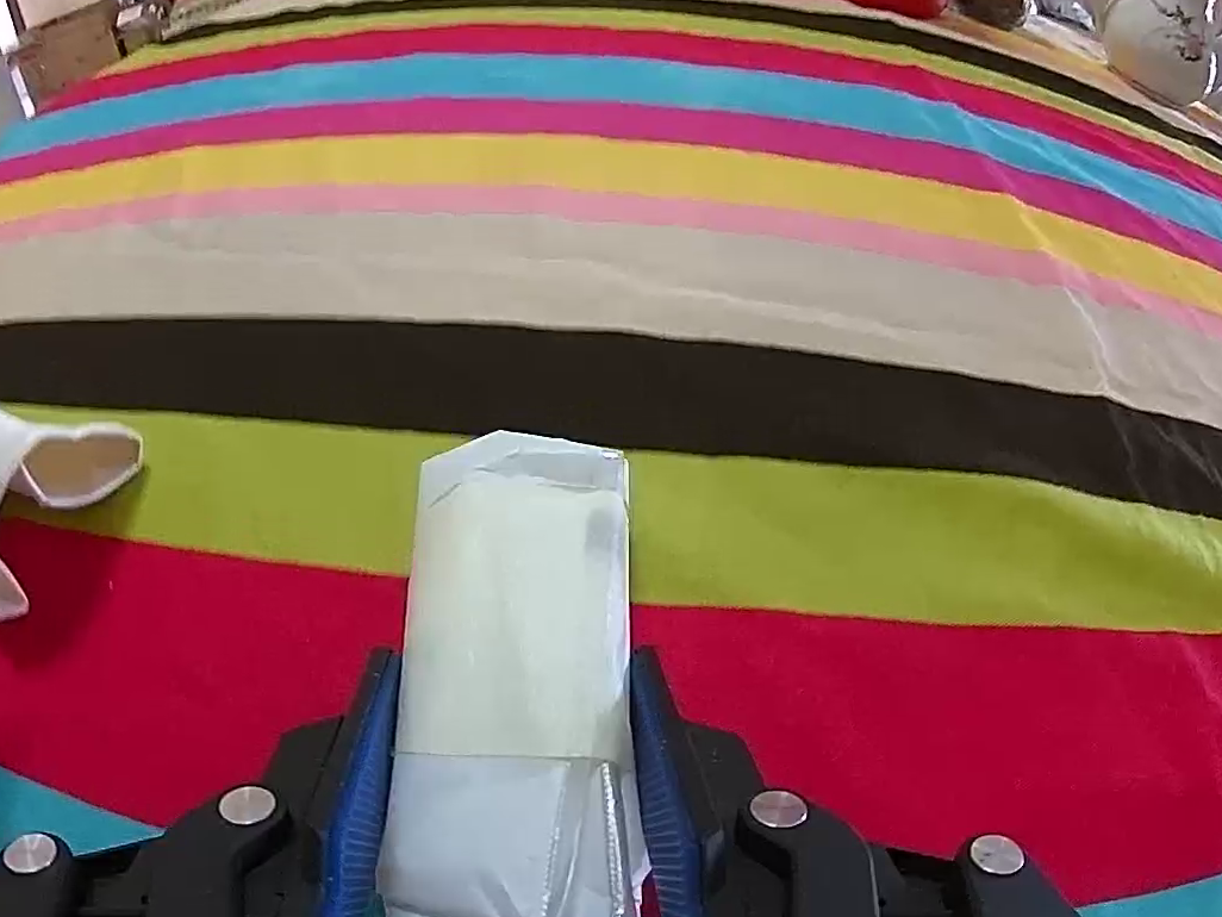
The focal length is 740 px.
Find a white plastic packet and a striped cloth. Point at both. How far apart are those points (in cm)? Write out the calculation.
White plastic packet: pixel (511, 840), depth: about 9.5 cm
Striped cloth: pixel (1047, 474), depth: about 16.6 cm
Offset across the image: about 15.9 cm
Depth offset = 16.6 - 9.5 = 7.1 cm
Distance = sqrt(offset across the image^2 + depth offset^2) = sqrt(15.9^2 + 7.1^2) = 17.4 cm
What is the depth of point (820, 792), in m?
0.12
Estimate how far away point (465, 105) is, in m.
0.32
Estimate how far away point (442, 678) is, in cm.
11.1
